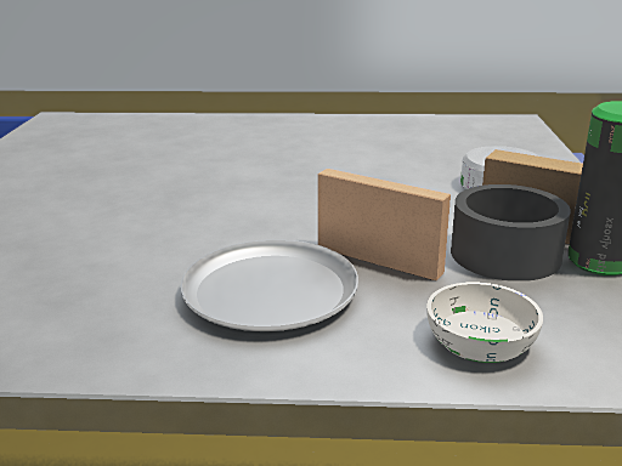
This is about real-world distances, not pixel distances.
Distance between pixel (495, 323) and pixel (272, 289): 0.171 m
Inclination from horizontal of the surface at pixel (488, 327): 0 deg
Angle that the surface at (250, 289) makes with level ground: 0 deg
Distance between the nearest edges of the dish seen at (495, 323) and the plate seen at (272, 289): 0.058 m
